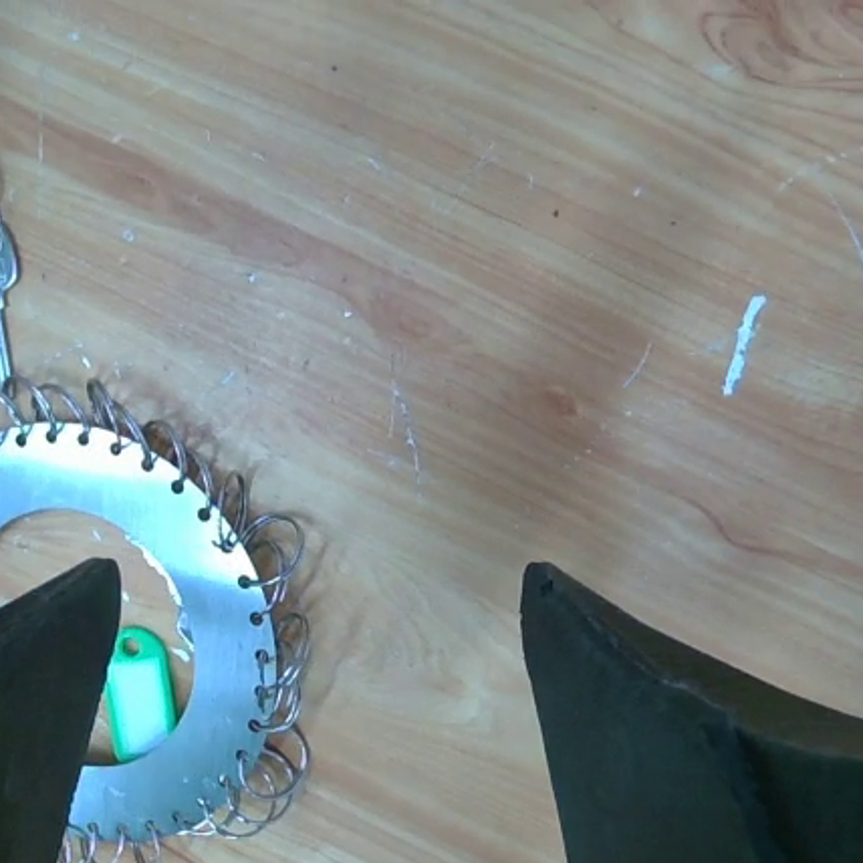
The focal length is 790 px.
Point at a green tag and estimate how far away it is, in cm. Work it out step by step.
Location: (140, 690)
Edges: (131, 627), (146, 751)
Span in pixels = √((146 − 131)² + (751 − 627)²) = 125 px
Actual span ≈ 4.3 cm
Depth = focal length × actual span ÷ span in pixels = 790 × 4.3 ÷ 125 = 27.2 cm
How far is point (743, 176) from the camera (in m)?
0.194
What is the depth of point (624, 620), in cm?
11.2
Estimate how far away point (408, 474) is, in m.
0.226
